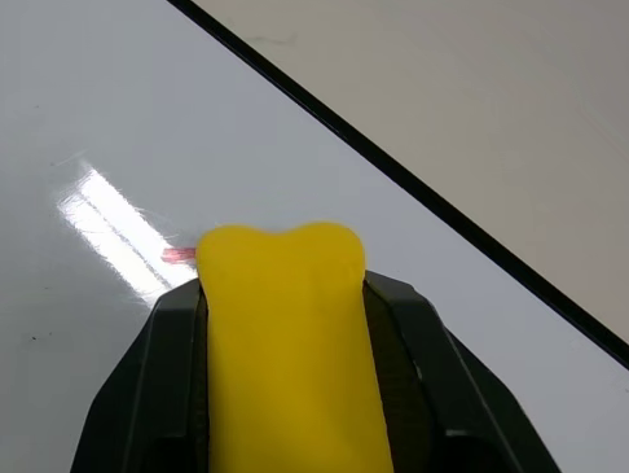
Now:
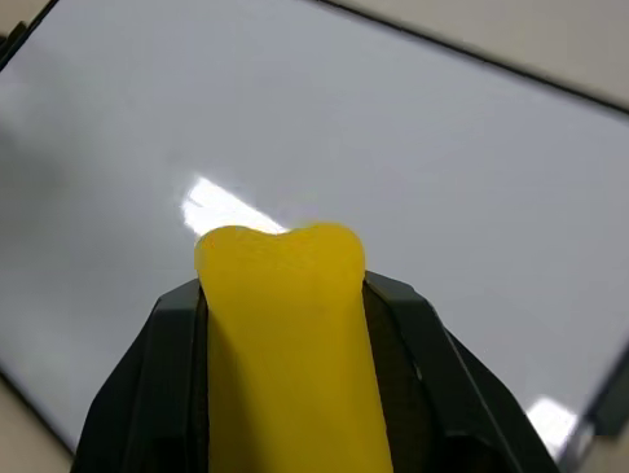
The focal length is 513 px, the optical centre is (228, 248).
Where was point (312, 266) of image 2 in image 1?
moved
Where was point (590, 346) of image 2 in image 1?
out of view
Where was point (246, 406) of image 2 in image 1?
moved
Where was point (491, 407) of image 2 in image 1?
on the gripper
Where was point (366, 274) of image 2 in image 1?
on the gripper
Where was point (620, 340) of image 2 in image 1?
out of view
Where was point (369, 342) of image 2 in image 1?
on the gripper
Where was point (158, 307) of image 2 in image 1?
on the gripper
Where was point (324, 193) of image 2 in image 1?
out of view
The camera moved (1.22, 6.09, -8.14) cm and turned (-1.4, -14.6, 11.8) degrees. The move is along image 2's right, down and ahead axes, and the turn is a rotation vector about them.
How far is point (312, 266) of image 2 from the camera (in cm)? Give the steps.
Same point in image 1: it moved, so can't triangulate
Estimated depth ≈ 9.6 cm
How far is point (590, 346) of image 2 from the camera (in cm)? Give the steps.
Same point in image 1: out of view, so can't triangulate
Estimated depth ≈ 13.7 cm
